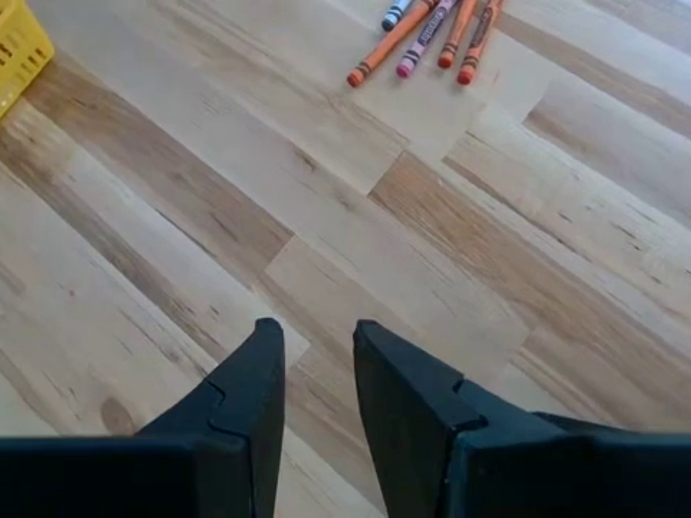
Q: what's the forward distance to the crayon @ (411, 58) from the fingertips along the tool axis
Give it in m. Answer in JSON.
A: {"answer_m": 0.216}
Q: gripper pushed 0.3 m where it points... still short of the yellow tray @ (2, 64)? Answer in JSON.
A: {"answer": false}
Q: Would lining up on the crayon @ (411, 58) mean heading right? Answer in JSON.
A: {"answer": true}
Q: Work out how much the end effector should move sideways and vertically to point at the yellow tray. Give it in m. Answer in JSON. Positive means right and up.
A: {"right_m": -0.192, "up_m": 0.069}
